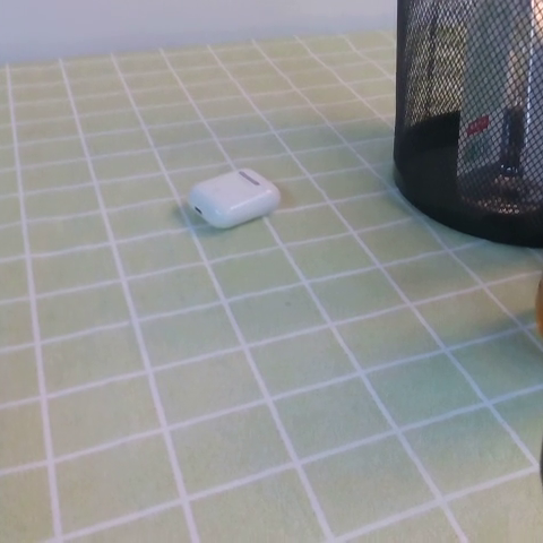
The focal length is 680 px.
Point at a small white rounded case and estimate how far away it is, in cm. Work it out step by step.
Position in the image: (234, 198)
Edge pixels: (196, 211), (272, 184)
Span in the image = √((272 - 196)² + (211 - 184)²) = 81 px
True span ≈ 5.3 cm
Depth = focal length · true span / span in the image = 680 · 5.3 / 81 = 44.5 cm
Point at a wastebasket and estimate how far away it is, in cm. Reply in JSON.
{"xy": [493, 125], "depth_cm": 41.3}
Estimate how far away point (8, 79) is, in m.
0.632
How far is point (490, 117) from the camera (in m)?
0.412
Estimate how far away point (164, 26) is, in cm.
70.7
